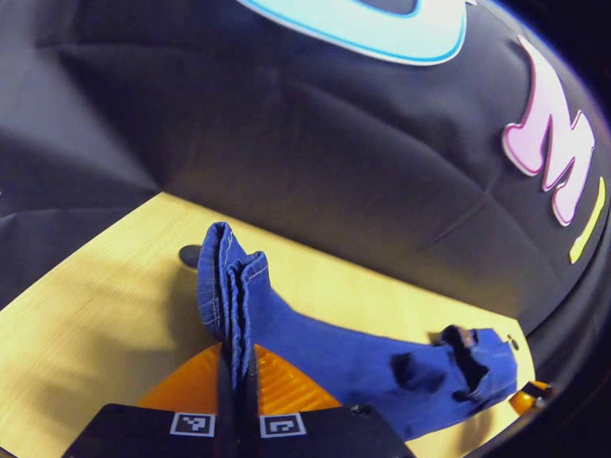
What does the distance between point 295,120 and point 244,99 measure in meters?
0.069

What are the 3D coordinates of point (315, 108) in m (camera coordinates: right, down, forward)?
(0.019, -0.160, 0.276)

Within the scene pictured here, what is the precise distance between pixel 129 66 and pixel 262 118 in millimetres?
211

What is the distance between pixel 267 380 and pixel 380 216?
31.7 cm

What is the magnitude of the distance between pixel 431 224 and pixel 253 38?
0.374 metres

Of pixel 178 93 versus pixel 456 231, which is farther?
pixel 456 231

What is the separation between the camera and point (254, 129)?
0.296 meters

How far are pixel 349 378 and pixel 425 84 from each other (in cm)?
37.2

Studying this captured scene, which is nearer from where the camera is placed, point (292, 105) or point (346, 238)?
point (292, 105)

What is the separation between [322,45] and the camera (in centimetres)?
22.0

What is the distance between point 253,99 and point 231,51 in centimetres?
7.5

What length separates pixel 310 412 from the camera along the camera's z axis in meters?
0.066

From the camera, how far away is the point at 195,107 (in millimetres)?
273

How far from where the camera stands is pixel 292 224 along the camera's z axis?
39.4 cm

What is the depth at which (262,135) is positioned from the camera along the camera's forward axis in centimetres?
30.2

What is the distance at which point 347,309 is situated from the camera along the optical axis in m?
0.330

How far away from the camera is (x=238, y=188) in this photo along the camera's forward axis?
0.357 metres

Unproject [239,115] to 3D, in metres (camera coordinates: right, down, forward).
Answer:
(-0.074, -0.161, 0.284)

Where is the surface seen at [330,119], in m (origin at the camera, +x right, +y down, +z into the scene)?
(0.037, -0.148, 0.284)

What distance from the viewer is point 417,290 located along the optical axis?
1.467ft
